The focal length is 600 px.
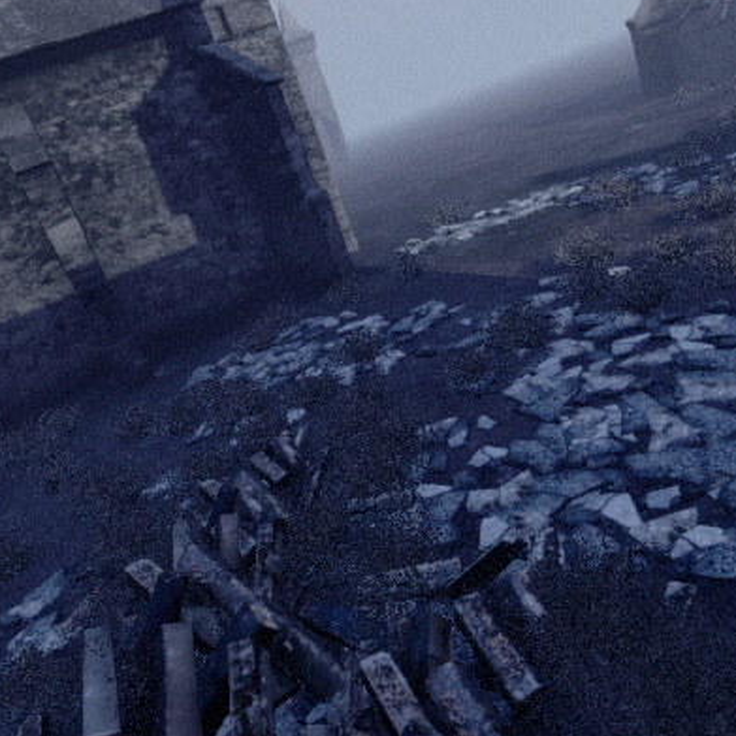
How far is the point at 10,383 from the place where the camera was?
12641 millimetres

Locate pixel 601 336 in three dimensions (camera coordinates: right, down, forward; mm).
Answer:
(2730, -406, 7202)

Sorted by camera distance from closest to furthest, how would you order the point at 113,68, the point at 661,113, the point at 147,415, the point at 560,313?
the point at 560,313
the point at 147,415
the point at 113,68
the point at 661,113

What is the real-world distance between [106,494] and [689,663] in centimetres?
661

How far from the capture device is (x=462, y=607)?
3888mm

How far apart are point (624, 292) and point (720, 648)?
5.32m

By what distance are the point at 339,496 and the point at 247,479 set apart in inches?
50.3

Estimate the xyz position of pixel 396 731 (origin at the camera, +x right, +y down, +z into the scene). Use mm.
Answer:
(136, 1846, 3221)

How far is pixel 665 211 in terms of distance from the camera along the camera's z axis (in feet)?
35.7

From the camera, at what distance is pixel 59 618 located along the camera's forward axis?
19.4 feet

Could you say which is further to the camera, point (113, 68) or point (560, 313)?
point (113, 68)

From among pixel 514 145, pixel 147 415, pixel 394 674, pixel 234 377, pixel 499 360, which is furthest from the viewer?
pixel 514 145

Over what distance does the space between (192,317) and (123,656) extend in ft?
33.4

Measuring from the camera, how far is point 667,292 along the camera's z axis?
24.4 feet

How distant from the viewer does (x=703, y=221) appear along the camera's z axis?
9.76 metres

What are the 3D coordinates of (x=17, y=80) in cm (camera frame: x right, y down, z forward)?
(-707, -584, 1150)

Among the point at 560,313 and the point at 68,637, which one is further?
the point at 560,313

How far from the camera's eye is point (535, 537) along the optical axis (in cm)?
452

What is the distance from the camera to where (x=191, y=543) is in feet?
18.7

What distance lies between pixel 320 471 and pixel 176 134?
10.1 metres

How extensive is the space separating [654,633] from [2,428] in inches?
523

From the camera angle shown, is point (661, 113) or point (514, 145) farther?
point (514, 145)

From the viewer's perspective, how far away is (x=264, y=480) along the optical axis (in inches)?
260
